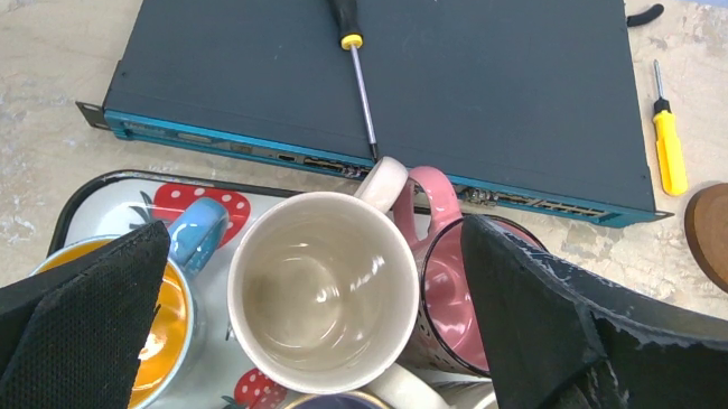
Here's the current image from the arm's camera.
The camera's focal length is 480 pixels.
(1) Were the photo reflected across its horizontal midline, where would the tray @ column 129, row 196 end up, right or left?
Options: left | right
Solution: left
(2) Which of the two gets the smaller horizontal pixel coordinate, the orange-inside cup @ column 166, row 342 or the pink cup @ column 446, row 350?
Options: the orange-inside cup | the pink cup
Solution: the orange-inside cup
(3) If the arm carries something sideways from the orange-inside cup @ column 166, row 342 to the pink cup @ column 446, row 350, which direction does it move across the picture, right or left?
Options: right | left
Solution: right
